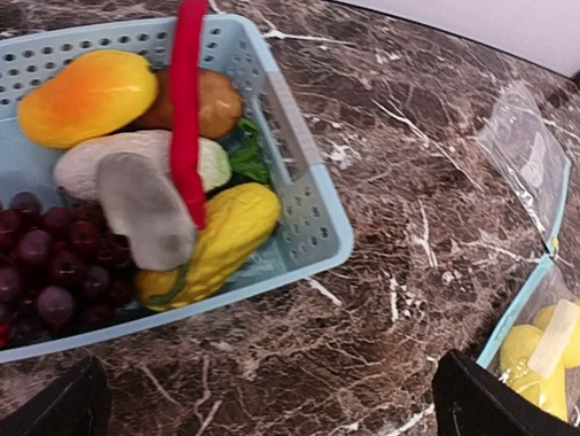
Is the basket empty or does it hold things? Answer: It holds things
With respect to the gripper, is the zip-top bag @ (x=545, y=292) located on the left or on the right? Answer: Right.
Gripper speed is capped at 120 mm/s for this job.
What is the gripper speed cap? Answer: 120 mm/s
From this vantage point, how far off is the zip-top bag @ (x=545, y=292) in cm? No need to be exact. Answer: 35 centimetres.
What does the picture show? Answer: A light blue basket of fruit and vegetables sits on a dark marbled surface, with clear plastic bags, one holding yellow items, at the right.
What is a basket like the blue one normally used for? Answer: Holding or carrying items
